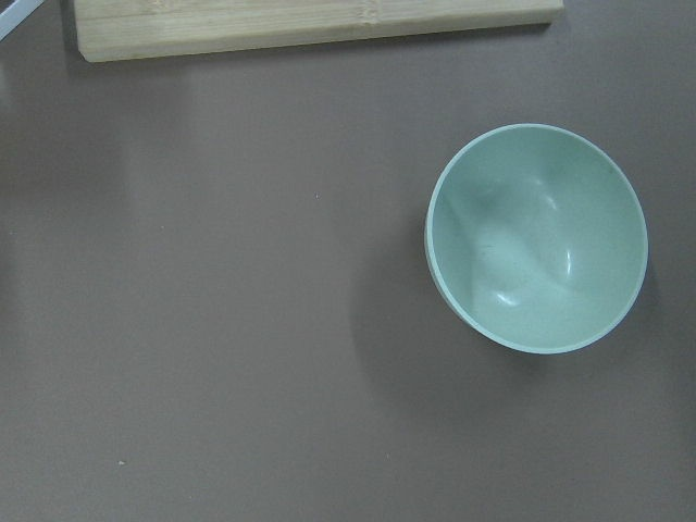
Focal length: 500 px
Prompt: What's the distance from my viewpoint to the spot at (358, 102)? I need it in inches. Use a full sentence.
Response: Looking through the camera, the spot at (358, 102) is about 13.6 in away.

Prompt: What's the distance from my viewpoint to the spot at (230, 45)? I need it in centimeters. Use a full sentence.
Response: The spot at (230, 45) appears at a camera distance of 32.9 cm.

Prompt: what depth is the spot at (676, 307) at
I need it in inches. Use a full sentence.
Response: Seen from the camera, the spot at (676, 307) lies at a depth of 14.0 in.

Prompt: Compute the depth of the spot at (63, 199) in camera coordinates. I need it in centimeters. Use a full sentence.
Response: From the viewpoint of this photo, the spot at (63, 199) is 31.1 cm away.

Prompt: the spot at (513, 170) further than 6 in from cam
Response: Yes

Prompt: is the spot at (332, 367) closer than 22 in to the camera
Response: Yes

